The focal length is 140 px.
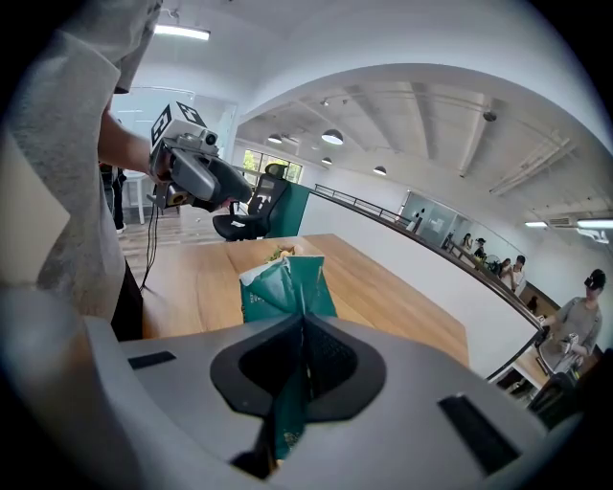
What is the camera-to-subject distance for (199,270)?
0.376 metres

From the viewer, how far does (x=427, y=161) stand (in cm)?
384.4

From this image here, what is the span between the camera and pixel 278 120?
4511 mm

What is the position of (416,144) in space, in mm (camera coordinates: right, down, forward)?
(3505, -3203, 3457)

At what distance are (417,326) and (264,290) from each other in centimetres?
60.7

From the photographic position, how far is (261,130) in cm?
445.0

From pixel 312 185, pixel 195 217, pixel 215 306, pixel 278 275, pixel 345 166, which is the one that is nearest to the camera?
pixel 278 275

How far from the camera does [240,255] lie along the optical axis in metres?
0.507

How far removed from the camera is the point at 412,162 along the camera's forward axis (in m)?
4.194

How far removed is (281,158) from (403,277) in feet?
19.575

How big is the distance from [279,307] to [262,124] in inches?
250.77

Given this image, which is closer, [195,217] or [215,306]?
[215,306]

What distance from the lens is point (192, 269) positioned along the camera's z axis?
369mm

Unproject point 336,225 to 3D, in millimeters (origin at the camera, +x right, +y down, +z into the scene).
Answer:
(211, -128, 1033)

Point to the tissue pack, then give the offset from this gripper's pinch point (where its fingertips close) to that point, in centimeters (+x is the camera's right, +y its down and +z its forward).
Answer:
[282, 287], offset (-1.4, -1.6, 0.8)

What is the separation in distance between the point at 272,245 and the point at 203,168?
1.692 ft

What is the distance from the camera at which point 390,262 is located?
2.556 ft

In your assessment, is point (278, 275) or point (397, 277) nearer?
point (278, 275)
